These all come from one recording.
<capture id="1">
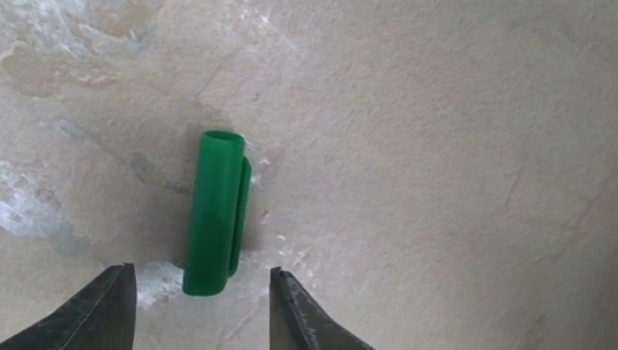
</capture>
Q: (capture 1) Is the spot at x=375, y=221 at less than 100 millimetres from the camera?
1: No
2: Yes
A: 1: No
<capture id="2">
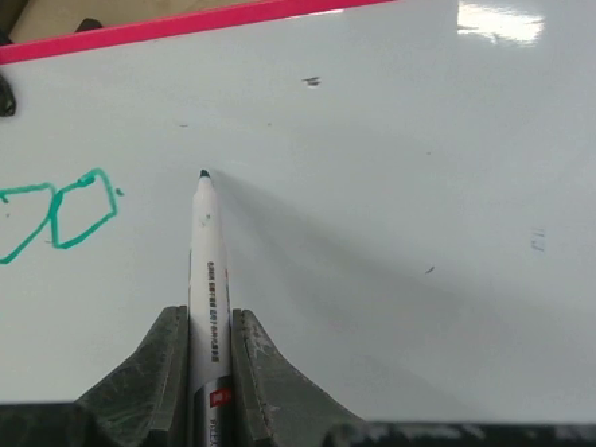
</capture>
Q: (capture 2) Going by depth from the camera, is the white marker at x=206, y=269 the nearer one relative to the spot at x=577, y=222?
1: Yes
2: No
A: 1: Yes
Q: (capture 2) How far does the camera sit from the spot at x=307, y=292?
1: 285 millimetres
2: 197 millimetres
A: 2: 197 millimetres
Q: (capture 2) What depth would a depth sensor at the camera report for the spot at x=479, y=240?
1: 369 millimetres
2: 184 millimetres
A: 2: 184 millimetres
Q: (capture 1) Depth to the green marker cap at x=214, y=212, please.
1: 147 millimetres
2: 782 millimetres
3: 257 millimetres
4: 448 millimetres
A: 1: 147 millimetres
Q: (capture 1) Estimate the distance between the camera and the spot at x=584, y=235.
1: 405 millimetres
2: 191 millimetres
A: 2: 191 millimetres
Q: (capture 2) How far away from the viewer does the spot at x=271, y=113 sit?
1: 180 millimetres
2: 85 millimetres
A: 1: 180 millimetres
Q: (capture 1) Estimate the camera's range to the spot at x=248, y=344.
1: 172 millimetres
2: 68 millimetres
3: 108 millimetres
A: 1: 172 millimetres
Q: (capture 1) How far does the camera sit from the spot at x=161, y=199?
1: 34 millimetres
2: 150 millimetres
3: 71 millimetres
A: 2: 150 millimetres
